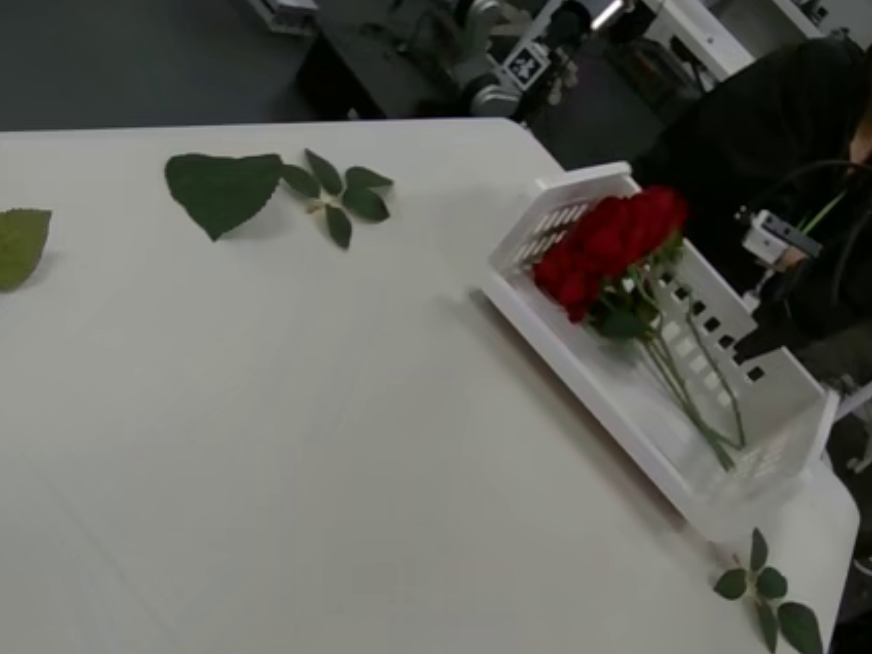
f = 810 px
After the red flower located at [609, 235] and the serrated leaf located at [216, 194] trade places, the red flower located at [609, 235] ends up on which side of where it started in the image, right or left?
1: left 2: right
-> 1
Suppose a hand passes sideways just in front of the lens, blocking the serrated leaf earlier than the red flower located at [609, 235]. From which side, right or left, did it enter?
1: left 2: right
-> 1
